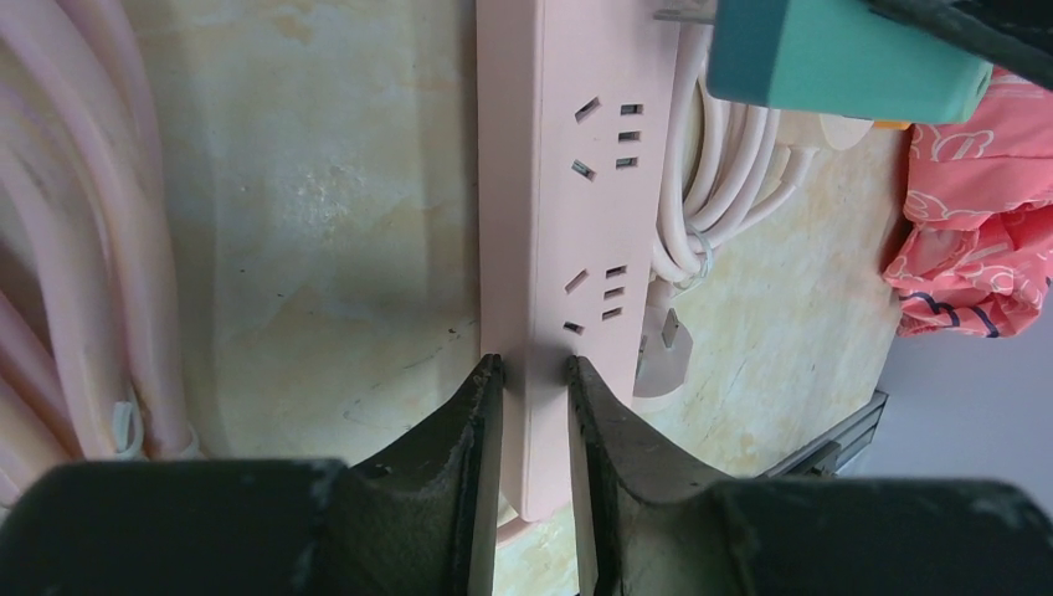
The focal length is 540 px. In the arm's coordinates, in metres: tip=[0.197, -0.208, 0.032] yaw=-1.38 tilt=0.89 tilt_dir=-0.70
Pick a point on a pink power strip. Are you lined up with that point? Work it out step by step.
Pink power strip: pixel (575, 56)
Spot straight below the gripper: (535, 367)
Error right in the image: about -0.001 m
Error up in the image: about 0.079 m
Image right, in the arm's axes = (cos(yaw), sin(yaw)) = (cos(-1.38), sin(-1.38)) = (0.190, -0.982)
Image up, in the arm's axes = (-sin(yaw), cos(yaw)) = (0.982, 0.190)
Move = error right * image right + error up * image up = -0.001 * (0.190, -0.982) + 0.079 * (0.982, 0.190) = (0.077, 0.016) m
Goal = tip + move = (0.197, -0.208) + (0.077, 0.016) = (0.274, -0.192) m
Distance to move = sqrt(0.077^2 + 0.016^2) = 0.079 m
Lined up (within 0.02 m)? 0.079 >= 0.02, so no
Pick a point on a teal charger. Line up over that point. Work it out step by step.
Teal charger: pixel (806, 55)
Spot straight below the gripper: (535, 367)
Error right in the image: about 0.017 m
Error up in the image: about 0.078 m
Image right, in the arm's axes = (cos(yaw), sin(yaw)) = (cos(-1.38), sin(-1.38)) = (0.190, -0.982)
Image up, in the arm's axes = (-sin(yaw), cos(yaw)) = (0.982, 0.190)
Move = error right * image right + error up * image up = 0.017 * (0.190, -0.982) + 0.078 * (0.982, 0.190) = (0.080, -0.002) m
Goal = tip + move = (0.197, -0.208) + (0.080, -0.002) = (0.277, -0.210) m
Distance to move = sqrt(0.080^2 + (-0.002)^2) = 0.080 m
Already lined up (within 0.02 m)? 0.080 >= 0.02, so no
